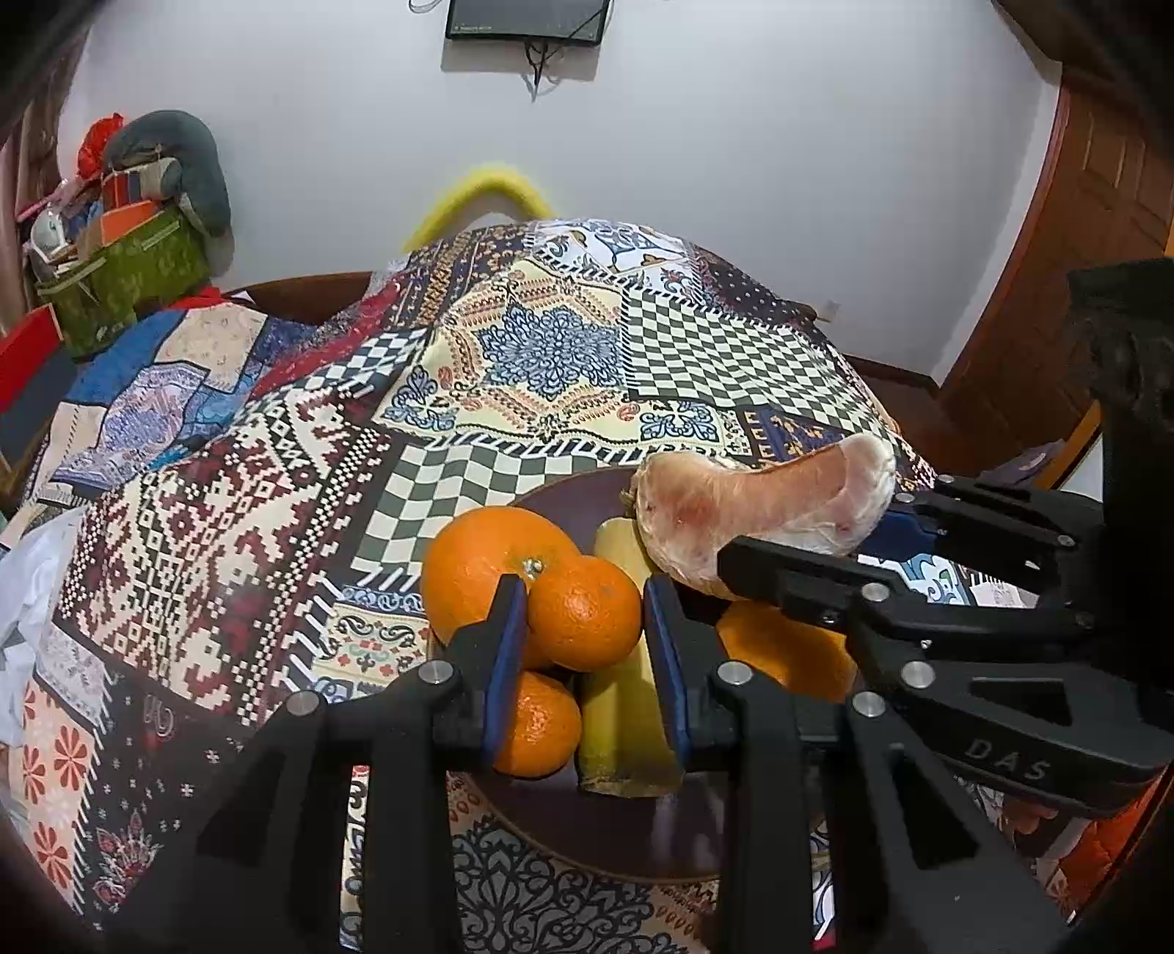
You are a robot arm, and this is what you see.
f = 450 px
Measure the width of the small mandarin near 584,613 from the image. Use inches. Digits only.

1.2

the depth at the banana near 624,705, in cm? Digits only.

13.2

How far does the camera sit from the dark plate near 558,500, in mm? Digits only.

210

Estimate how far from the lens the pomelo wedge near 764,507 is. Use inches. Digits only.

5.7

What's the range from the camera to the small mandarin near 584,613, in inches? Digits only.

4.3

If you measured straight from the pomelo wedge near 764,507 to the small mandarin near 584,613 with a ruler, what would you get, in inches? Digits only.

2.9

